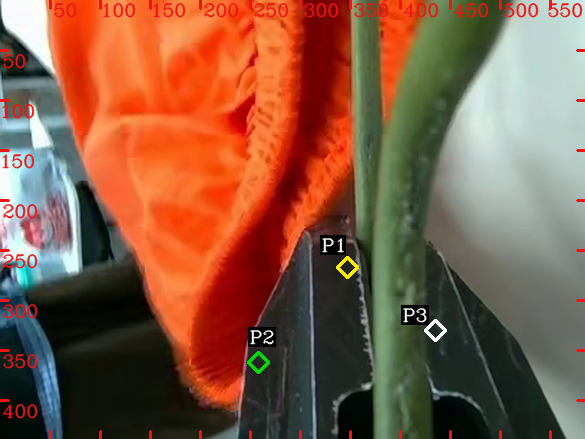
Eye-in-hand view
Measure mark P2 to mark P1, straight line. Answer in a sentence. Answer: The real-world distance between mark P2 and mark P1 is approximately 0.6 in.
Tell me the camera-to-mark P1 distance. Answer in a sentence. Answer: The z-distance from the camera to mark P1 is 2.8 in.
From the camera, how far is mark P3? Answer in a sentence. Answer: The z-distance from the camera to mark P3 is 2.6 in.
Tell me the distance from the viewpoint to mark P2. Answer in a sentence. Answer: Measured from the camera, mark P2 is 2.6 in away.
